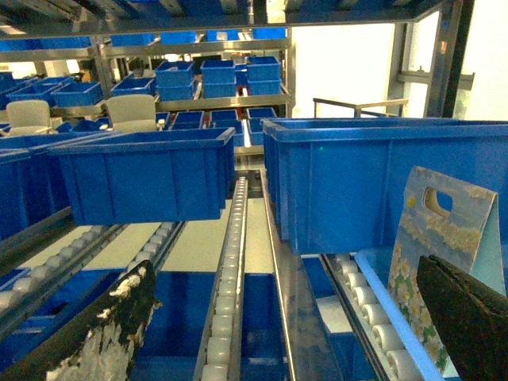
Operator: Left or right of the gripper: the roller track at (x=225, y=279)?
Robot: left
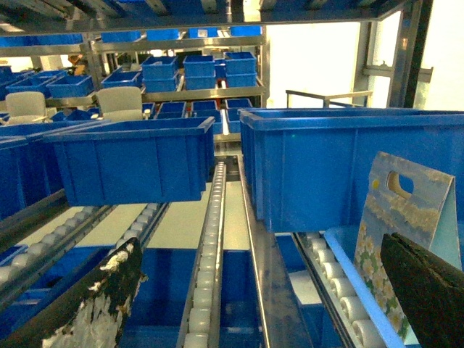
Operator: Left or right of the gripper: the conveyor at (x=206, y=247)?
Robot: left
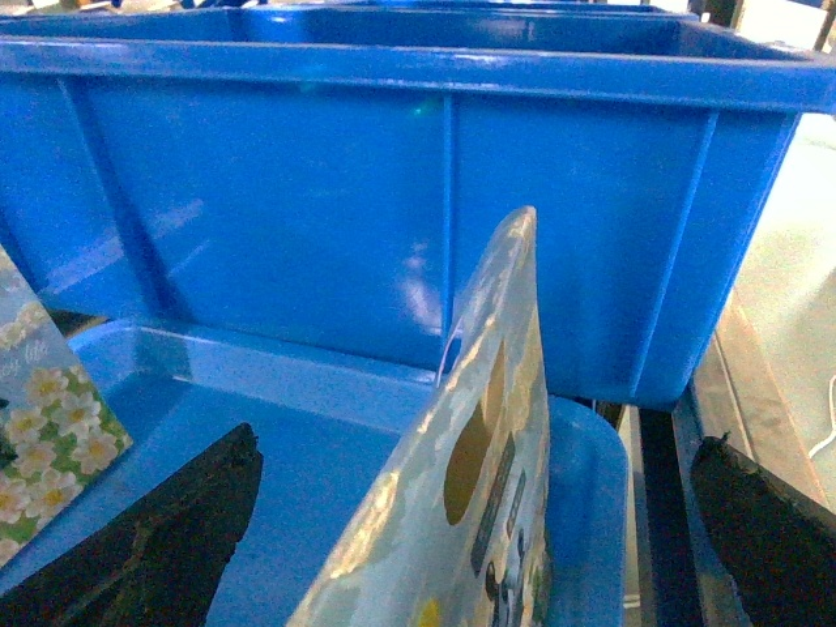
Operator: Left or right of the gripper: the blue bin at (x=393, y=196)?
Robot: left
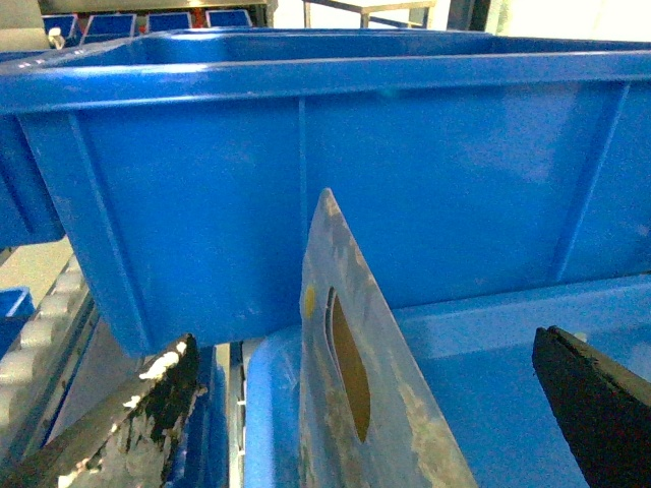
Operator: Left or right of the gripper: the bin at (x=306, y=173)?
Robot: left
